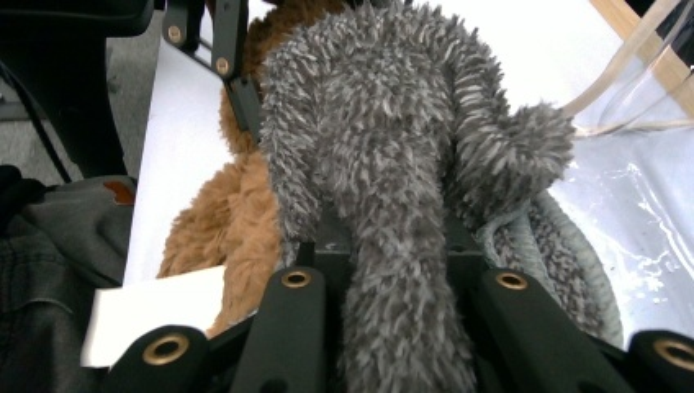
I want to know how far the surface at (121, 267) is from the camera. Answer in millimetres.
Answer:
I'd estimate 320 mm.
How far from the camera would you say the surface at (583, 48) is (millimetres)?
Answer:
I'd say 397 mm.
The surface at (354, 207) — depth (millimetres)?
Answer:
That's 81 mm.
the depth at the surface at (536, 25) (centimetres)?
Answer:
It's about 41.1 cm away.
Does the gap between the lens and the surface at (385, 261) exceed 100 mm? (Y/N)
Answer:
N.
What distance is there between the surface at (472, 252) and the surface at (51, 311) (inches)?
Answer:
approx 12.4 in
